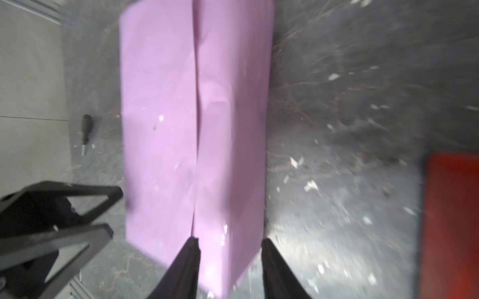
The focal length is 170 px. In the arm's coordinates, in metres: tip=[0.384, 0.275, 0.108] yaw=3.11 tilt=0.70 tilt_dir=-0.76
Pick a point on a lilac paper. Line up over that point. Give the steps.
Lilac paper: pixel (195, 58)
Where the gripper would land: (275, 199)
Gap right in the image: about -0.027 m
Gap up in the image: about 0.106 m
Image right, in the arm's axes = (cos(yaw), sin(yaw)) = (cos(3.11), sin(3.11)) = (-1.000, 0.032)
Image up, in the arm's axes = (-sin(yaw), cos(yaw)) = (-0.032, -1.000)
Move = gap right * image right + gap up * image up = -0.027 * (-1.000, 0.032) + 0.106 * (-0.032, -1.000) = (0.024, -0.107) m
New position = tip + move = (0.384, 0.275) + (0.024, -0.107) = (0.408, 0.168) m
Length of the move = sqrt(0.024^2 + (-0.107)^2) = 0.110 m
Already lined up (within 0.02 m)? 0.110 >= 0.02, so no
